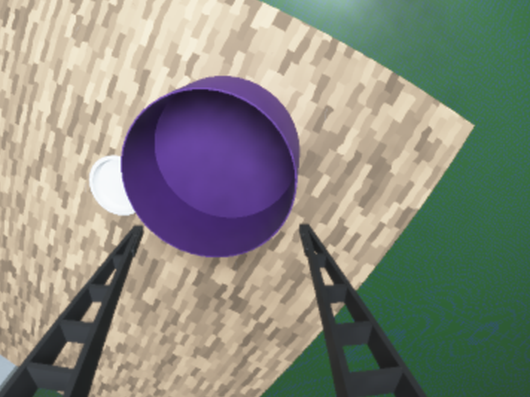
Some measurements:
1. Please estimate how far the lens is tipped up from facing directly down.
25°
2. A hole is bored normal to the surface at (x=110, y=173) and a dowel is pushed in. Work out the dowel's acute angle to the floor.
89°
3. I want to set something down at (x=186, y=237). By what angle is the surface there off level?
90°
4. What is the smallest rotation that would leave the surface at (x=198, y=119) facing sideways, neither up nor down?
90°
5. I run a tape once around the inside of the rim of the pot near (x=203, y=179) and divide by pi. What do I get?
17.2 centimeters
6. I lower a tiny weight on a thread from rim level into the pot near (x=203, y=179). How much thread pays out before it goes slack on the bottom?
8.8 centimeters
